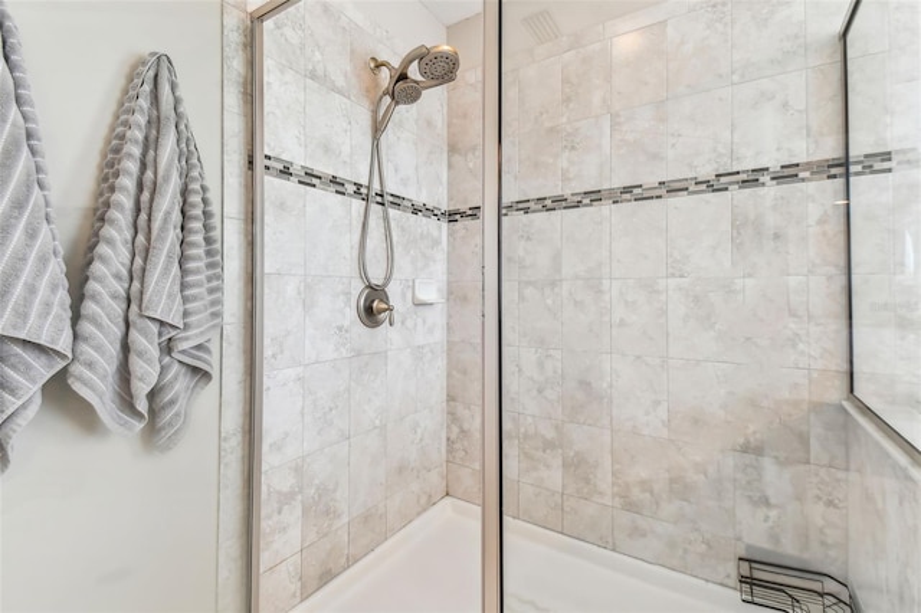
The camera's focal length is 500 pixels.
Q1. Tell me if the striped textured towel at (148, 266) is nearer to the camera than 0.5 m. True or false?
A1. false

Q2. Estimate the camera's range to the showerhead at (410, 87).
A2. 1.45 m, roughly.

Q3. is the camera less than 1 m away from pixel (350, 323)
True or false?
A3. false

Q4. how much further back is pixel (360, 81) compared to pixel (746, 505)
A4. 0.46 m behind.

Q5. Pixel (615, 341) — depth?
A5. Around 1.06 m.

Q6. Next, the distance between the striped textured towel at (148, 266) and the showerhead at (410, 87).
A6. I get 0.86 m.

